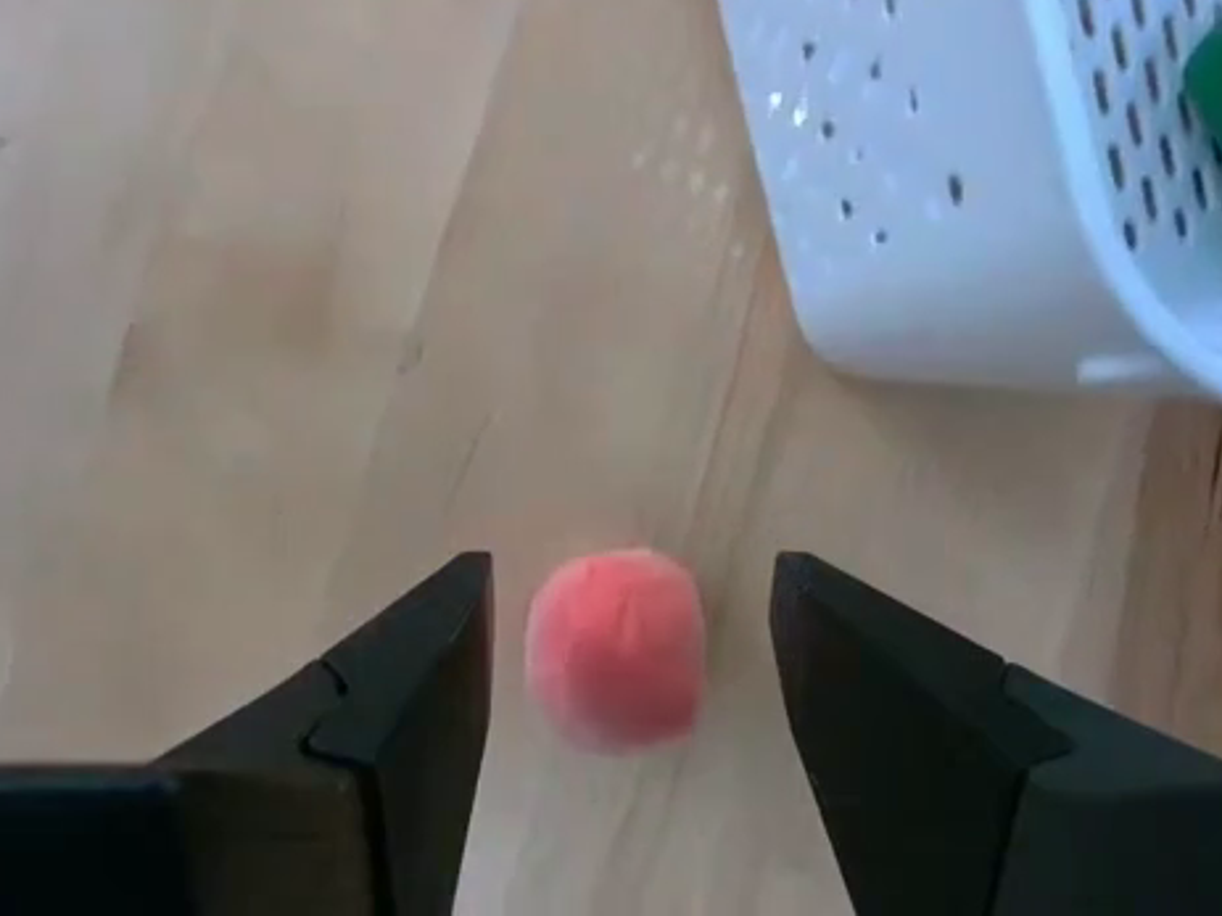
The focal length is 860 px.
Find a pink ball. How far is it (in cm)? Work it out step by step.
Pixel: (618, 645)
Endpoints: (616, 550), (616, 748)
Size in the image = 748 − 550 = 198 px
True size ≈ 3.2 cm
Distance from the camera = focal length × true size ÷ size in the image = 860 × 3.2 ÷ 198 = 13.9 cm
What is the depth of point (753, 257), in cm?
15.6
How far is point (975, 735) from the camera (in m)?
0.063
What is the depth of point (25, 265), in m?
0.140
